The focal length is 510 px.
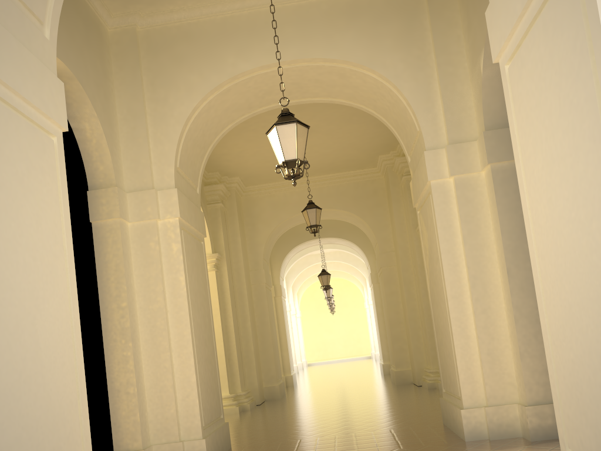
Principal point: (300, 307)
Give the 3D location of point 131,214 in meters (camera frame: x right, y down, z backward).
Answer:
(-2.41, -1.32, -7.31)

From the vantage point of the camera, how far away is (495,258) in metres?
6.91

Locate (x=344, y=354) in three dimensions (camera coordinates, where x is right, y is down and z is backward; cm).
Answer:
(362, 387, -4198)

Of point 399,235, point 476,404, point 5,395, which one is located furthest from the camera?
point 399,235

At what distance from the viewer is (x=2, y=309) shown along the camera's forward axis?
3231 millimetres

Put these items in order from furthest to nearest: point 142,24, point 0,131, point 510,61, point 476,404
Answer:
point 142,24
point 476,404
point 510,61
point 0,131

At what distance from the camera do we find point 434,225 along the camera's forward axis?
23.9 ft

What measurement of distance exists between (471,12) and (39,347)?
6517 mm

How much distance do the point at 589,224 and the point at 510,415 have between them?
14.2 ft

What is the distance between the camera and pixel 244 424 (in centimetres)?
1104

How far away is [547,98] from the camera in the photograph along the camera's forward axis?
3306mm

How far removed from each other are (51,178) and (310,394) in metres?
12.5

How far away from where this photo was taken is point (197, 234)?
27.4ft

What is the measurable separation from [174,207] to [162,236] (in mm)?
458

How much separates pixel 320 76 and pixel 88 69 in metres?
3.31

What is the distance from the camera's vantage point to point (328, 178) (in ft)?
51.7

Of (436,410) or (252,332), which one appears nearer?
(436,410)

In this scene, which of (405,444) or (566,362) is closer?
(566,362)

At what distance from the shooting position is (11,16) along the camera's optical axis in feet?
12.3

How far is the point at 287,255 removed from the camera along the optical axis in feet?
67.6

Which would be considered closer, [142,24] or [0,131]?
[0,131]

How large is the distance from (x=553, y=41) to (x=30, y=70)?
3648 mm

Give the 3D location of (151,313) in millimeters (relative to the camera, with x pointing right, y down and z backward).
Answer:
(-2092, 89, -7226)
